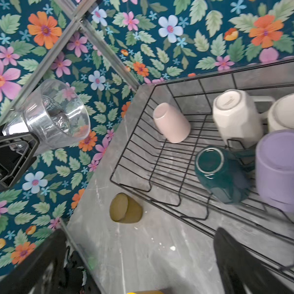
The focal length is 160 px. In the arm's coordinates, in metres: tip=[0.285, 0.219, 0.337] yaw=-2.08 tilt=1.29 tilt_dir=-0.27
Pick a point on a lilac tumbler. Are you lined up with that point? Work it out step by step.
Lilac tumbler: at (289, 170)
Spot straight below the gripper: (254, 283)
Gap right in the picture ≈ 0.105 m
Gap up in the picture ≈ 0.087 m
Picture right, in the arm's axes = (cos(yaw), sin(yaw)) = (cos(-2.08), sin(-2.08)) = (-0.487, -0.873)
Picture up, in the arm's axes = (-sin(yaw), cos(yaw)) = (0.873, -0.487)
Move = gap right × picture right + gap up × picture up = 0.105 × (-0.487, -0.873) + 0.087 × (0.873, -0.487) = (0.025, -0.134) m
Goal = tip + move = (0.285, 0.219) + (0.025, -0.134) = (0.310, 0.085) m
Distance to move = √(0.025² + (-0.134)²) = 0.136 m
Lined up (within 0.02 m)? 0.136 ≥ 0.02, so no
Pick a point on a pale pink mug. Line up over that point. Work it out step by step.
Pale pink mug: at (171, 121)
Spot straight below the gripper: (254, 283)
Gap right in the picture ≈ -0.044 m
Gap up in the picture ≈ 0.317 m
Picture right, in the arm's axes = (cos(yaw), sin(yaw)) = (cos(-2.08), sin(-2.08)) = (-0.487, -0.873)
Picture up, in the arm's axes = (-sin(yaw), cos(yaw)) = (0.873, -0.487)
Move = gap right × picture right + gap up × picture up = -0.044 × (-0.487, -0.873) + 0.317 × (0.873, -0.487) = (0.298, -0.116) m
Goal = tip + move = (0.285, 0.219) + (0.298, -0.116) = (0.583, 0.103) m
Distance to move = √(0.298² + (-0.116)²) = 0.320 m
Lined up already (within 0.02 m)? 0.320 ≥ 0.02, so no
